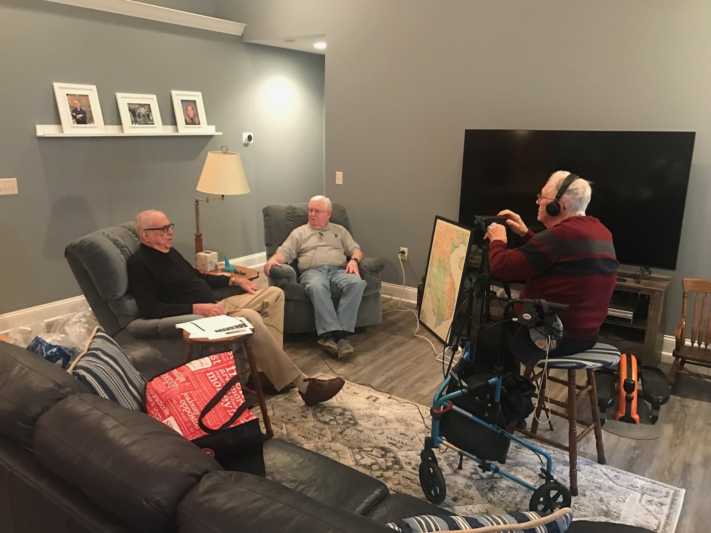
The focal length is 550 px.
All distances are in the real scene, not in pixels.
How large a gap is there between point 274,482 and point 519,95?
3.59m

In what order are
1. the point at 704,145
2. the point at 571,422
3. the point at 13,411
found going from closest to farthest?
the point at 13,411, the point at 571,422, the point at 704,145

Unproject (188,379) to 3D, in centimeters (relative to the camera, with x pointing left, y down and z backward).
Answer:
(58, 39, -193)

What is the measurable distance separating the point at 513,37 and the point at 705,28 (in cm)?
117

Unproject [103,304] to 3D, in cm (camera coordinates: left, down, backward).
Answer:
(137, 21, -302)

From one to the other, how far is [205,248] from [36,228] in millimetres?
1628

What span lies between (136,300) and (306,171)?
3791mm

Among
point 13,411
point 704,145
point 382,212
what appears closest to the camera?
point 13,411

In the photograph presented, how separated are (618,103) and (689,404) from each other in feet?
6.29

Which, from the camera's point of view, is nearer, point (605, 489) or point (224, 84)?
point (605, 489)

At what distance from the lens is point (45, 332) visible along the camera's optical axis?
13.1 feet

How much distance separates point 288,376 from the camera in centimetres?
298

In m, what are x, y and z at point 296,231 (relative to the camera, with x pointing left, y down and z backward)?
(0.44, -0.26, -4.16)

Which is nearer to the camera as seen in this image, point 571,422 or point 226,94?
point 571,422

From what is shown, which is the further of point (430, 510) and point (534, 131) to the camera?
point (534, 131)

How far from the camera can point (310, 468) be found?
1.72 m

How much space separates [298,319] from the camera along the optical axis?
390 cm

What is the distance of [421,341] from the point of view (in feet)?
13.2

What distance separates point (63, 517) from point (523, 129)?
143 inches

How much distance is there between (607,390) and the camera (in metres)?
3.03

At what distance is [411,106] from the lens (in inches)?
177

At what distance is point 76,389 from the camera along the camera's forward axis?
1471 mm

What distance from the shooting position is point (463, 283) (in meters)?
3.56
